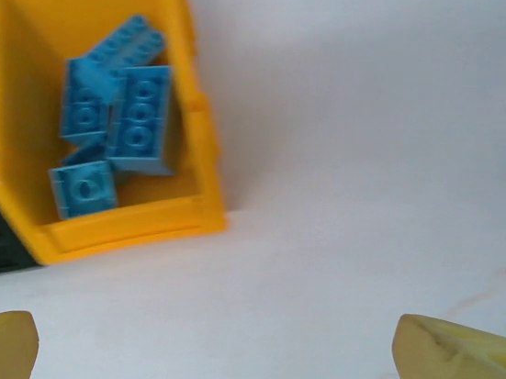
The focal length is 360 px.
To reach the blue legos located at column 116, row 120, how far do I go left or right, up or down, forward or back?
left: 6.1 centimetres, up: 1.8 centimetres and forward: 15.1 centimetres

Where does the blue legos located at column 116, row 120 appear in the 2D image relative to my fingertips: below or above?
above

